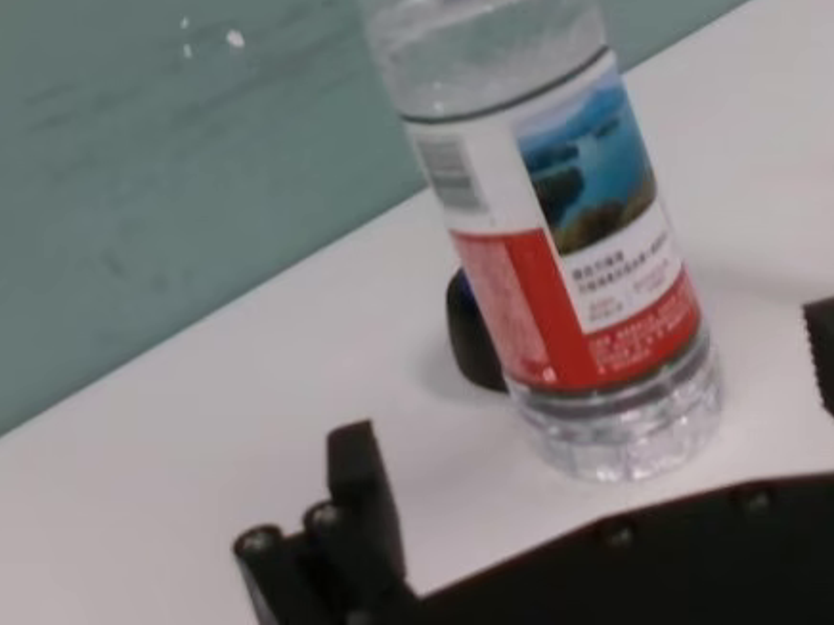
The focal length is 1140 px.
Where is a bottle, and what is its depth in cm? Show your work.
Location: (484, 31)
Opposite edges: (410, 136), (614, 57)
Size in the image = sqrt((614 - 410)^2 + (136 - 57)^2) = 219 px
True size: about 6.0 cm
Depth = focal length * true size / size in the image = 1140 * 6.0 / 219 = 31.2 cm
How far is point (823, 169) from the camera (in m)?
0.50
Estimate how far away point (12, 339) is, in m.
0.56
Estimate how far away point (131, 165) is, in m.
0.57
